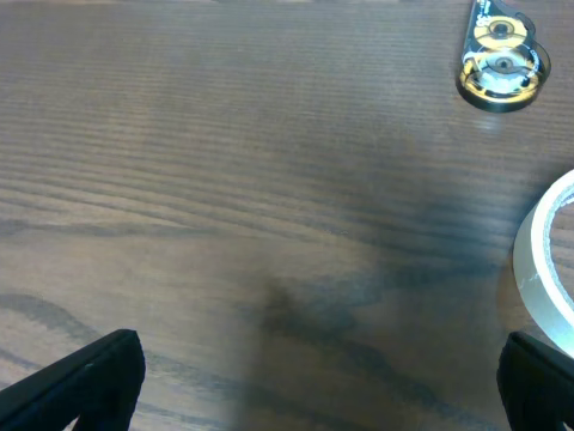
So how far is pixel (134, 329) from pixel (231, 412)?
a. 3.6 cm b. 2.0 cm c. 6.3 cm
c
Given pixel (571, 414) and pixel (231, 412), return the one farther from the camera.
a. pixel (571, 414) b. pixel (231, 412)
b
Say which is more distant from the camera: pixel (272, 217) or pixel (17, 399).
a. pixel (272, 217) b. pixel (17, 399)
a
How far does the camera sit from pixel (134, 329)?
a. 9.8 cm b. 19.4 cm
b
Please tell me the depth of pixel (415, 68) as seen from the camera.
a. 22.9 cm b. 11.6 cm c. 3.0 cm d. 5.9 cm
a
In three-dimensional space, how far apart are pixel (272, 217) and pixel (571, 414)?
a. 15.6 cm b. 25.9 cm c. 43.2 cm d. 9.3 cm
a
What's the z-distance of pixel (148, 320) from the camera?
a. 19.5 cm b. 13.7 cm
a
